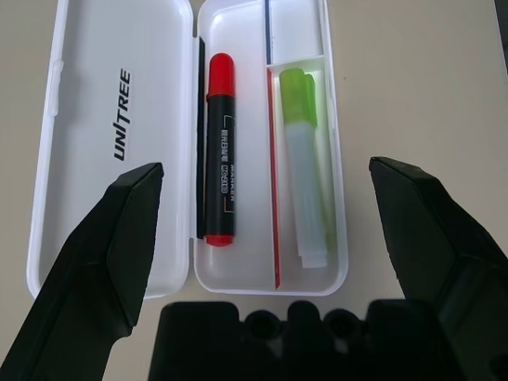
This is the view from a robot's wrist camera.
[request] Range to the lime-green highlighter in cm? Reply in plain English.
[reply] 20.0 cm, roughly.
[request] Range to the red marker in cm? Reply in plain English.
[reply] 21.6 cm, roughly.
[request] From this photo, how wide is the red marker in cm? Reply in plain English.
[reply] Around 1.6 cm, I'd say.
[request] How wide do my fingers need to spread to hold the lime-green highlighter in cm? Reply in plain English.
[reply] 1.6 cm or so.
